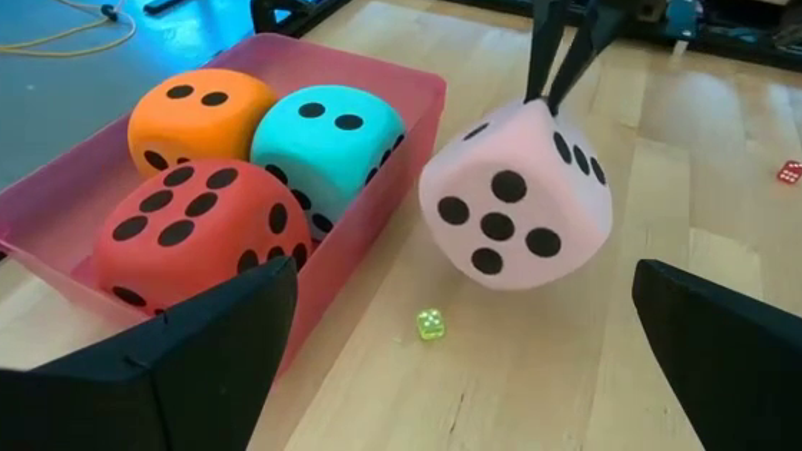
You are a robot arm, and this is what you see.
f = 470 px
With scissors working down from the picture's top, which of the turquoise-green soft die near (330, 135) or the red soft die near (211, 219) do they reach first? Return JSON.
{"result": "the turquoise-green soft die"}
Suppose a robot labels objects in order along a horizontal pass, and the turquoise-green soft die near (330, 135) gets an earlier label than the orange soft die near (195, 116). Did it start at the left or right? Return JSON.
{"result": "right"}
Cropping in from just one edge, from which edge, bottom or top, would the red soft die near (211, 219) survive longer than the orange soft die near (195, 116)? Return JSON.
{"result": "top"}
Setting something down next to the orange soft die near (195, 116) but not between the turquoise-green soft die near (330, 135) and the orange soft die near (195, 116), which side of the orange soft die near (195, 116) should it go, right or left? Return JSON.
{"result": "left"}
